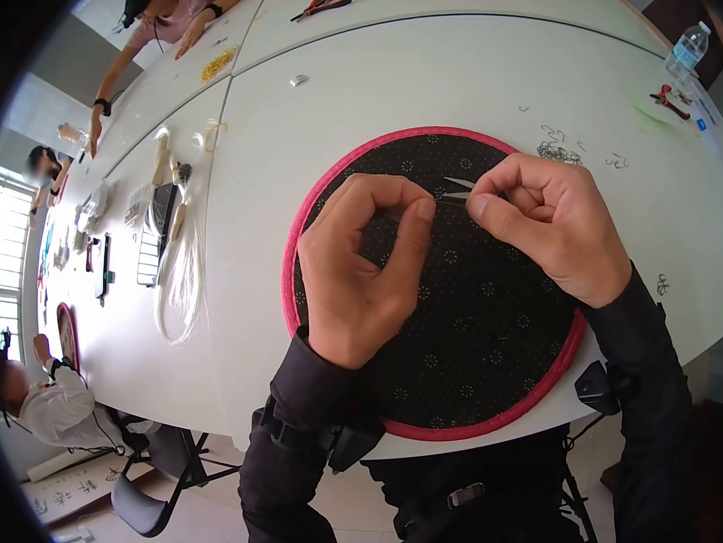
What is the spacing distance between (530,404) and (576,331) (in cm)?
7.9

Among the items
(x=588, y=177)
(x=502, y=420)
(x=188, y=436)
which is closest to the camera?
(x=588, y=177)

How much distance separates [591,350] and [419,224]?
0.680ft

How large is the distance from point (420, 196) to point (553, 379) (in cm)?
19.9

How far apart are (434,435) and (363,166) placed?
26.4 centimetres

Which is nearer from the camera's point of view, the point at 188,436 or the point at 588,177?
the point at 588,177

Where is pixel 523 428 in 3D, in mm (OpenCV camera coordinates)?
(147, 146, 195)

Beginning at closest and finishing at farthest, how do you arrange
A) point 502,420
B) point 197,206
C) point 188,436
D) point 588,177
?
point 588,177 → point 502,420 → point 197,206 → point 188,436

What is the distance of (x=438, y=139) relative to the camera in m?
0.25

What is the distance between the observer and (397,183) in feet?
0.50

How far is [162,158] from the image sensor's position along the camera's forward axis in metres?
0.38

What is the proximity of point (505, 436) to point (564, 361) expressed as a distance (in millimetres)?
89

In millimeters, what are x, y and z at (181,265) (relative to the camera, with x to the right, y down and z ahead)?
(-252, -12, 328)

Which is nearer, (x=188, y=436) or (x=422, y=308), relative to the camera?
(x=422, y=308)

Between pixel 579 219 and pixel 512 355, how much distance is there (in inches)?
5.36

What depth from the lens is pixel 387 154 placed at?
0.26 metres

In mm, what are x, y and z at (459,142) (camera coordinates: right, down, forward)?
(94, -130, 243)

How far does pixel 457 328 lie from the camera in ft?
0.73

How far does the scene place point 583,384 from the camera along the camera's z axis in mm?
155

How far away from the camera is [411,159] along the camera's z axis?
253 millimetres

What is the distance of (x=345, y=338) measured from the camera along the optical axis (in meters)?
0.16

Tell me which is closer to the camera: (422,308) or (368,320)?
(368,320)

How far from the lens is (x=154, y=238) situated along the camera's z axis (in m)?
0.35
